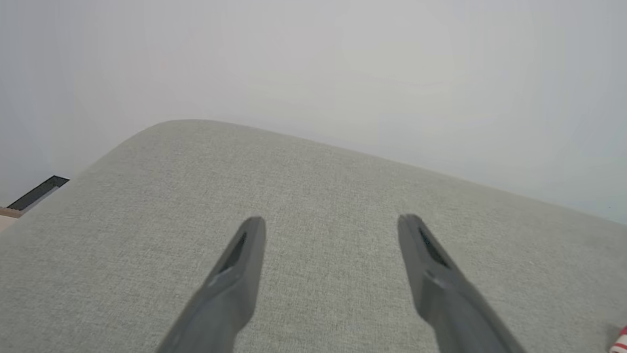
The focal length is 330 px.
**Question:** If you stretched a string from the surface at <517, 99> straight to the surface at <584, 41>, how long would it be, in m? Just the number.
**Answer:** 0.12

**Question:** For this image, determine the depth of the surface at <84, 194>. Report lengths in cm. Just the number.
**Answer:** 30

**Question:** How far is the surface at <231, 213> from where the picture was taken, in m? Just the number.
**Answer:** 0.30

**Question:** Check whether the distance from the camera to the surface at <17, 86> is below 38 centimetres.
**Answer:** No.

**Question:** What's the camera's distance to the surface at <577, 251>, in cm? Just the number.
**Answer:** 32

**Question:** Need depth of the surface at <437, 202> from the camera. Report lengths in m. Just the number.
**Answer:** 0.35

